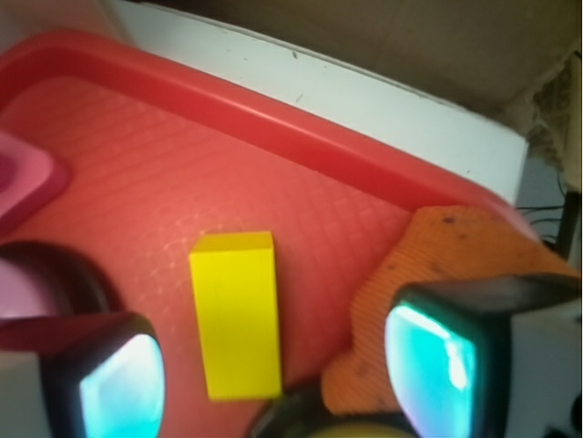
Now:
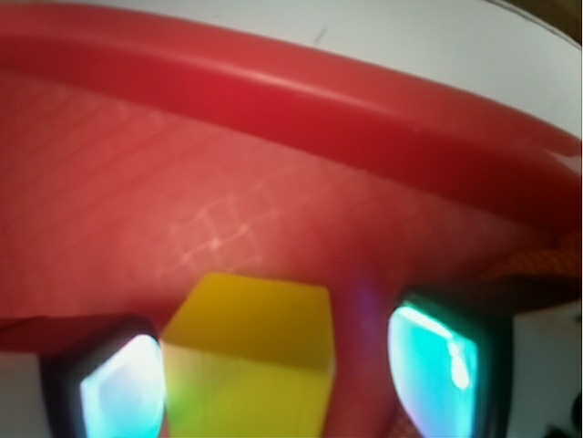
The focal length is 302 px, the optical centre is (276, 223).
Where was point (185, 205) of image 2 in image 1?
[215, 179]
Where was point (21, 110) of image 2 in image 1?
[110, 110]
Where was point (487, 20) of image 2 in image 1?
[395, 97]
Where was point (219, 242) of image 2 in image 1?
[233, 201]
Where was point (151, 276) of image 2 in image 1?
[191, 217]
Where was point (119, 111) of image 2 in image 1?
[180, 122]
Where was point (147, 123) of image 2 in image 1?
[197, 131]
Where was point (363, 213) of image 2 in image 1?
[315, 193]
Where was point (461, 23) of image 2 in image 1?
[380, 97]
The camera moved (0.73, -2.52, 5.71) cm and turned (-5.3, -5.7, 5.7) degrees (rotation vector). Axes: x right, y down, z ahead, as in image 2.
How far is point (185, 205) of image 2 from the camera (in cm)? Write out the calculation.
Same point in image 1: (215, 179)
Lens distortion: small
With the camera's turn undone = (215, 179) rotated by (5.3, 5.7, -5.7) degrees = (240, 156)
Shift in x = 240 - 185 = 55 px
Pixels from centre = 240 - 276 = -36 px
Depth = (focal length × move right - pixels from centre × move ahead) / shift = (302 × 0.73 - (-36) × 5.71) / 55 = (220.46 - (-205.56)) / 55 = 426.02 / 55 = 7.7 cm
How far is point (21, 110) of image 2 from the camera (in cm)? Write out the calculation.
Same point in image 1: (110, 110)
Lens distortion: too large to triangulate
Depth ≈ 8.5 cm
